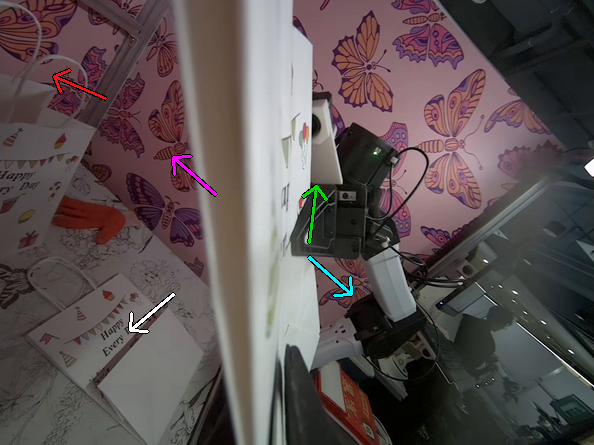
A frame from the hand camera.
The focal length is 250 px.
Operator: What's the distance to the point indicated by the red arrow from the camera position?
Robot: 54.3 centimeters
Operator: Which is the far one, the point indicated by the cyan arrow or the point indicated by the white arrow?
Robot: the point indicated by the cyan arrow
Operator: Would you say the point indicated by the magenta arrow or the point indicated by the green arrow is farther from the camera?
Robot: the point indicated by the magenta arrow
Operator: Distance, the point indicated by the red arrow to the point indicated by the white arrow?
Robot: 58.8 centimeters
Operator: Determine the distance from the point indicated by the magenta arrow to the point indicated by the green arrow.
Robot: 62.8 centimeters
